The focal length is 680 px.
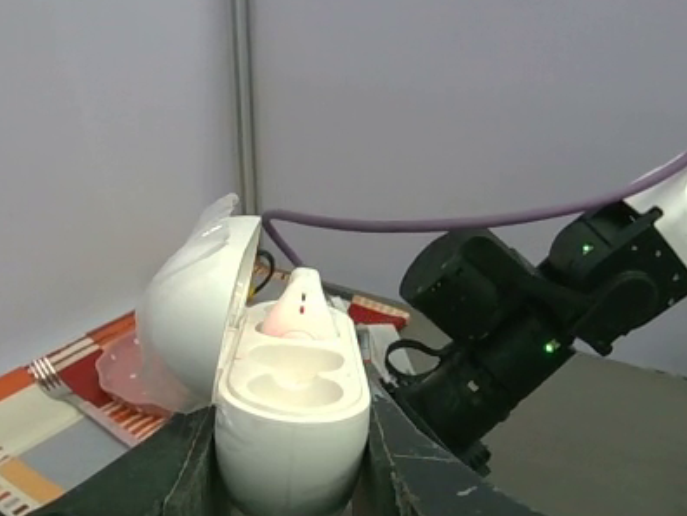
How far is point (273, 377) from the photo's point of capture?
110 mm

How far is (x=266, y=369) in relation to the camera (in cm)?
11.2

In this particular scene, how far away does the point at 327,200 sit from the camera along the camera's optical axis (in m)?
1.06

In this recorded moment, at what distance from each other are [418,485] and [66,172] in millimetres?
830

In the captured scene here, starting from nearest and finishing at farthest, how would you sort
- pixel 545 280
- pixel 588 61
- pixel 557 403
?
pixel 545 280 < pixel 557 403 < pixel 588 61

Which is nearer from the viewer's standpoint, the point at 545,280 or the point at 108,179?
the point at 545,280

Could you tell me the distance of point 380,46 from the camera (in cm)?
93.1

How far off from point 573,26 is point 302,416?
2.622ft

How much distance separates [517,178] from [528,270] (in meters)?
0.47

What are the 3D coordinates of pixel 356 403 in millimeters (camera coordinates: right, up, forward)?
(2, -23, 106)

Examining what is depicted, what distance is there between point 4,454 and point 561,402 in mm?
587

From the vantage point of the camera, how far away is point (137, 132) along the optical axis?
0.91 m

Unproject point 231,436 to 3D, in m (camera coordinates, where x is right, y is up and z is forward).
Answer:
(-0.017, -0.028, 0.102)

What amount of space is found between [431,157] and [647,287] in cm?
54.8

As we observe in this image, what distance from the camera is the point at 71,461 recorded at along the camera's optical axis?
0.63 metres

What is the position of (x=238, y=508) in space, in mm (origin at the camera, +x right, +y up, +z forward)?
(-17, -40, 105)

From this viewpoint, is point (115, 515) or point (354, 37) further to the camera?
point (354, 37)

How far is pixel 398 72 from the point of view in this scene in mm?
931

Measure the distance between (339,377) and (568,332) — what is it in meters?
0.36

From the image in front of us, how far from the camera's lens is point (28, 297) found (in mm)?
812

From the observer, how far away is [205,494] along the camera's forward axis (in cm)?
10.3

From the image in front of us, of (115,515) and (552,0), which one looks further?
(552,0)

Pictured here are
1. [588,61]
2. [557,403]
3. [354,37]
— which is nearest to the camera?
[557,403]
